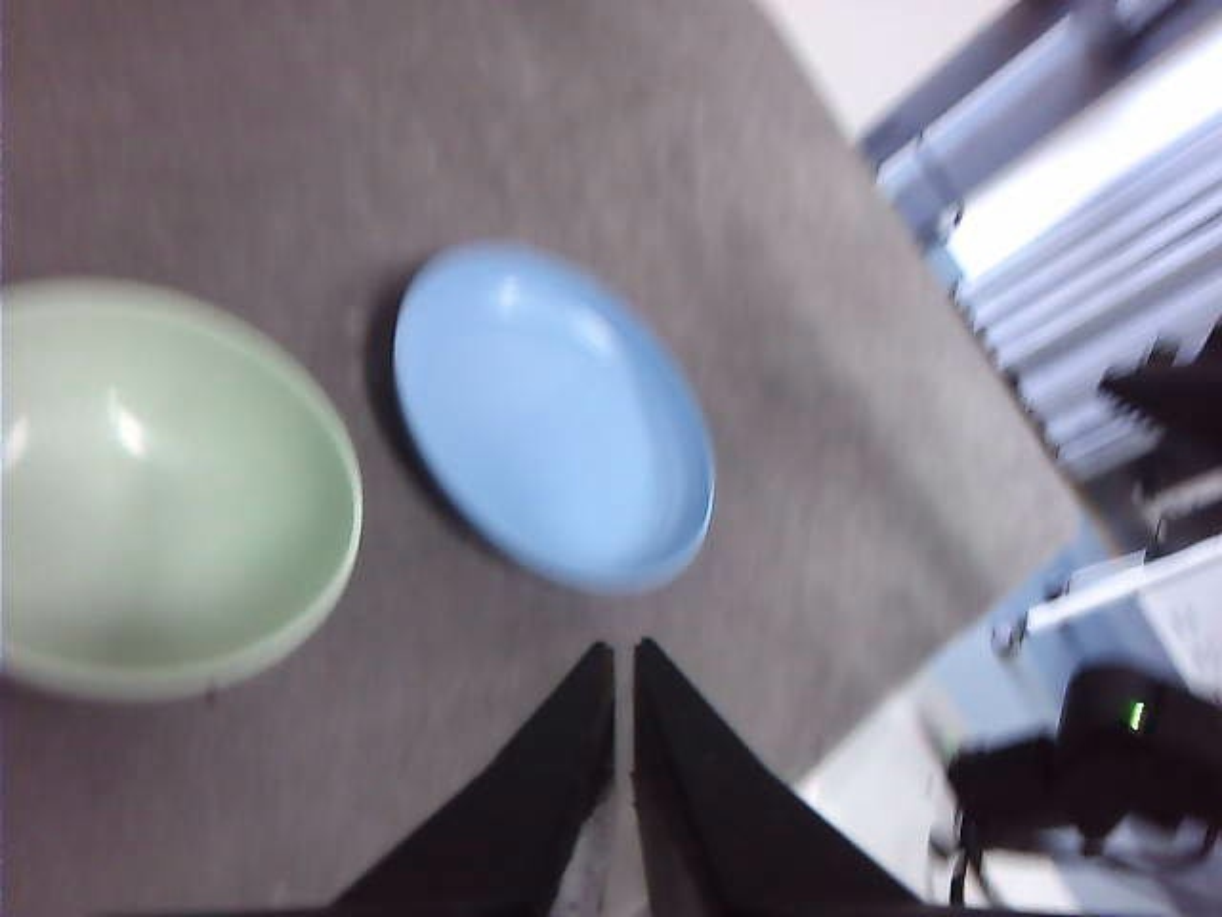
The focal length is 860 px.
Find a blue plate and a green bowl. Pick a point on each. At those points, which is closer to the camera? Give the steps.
Blue plate: pixel (550, 409), depth ≈ 47.1 cm
Green bowl: pixel (163, 488), depth ≈ 31.6 cm
Compare the depths: 31.6 < 47.1
Answer: green bowl
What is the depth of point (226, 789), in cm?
28.8
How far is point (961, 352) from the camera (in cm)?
94.2
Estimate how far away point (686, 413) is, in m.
0.523
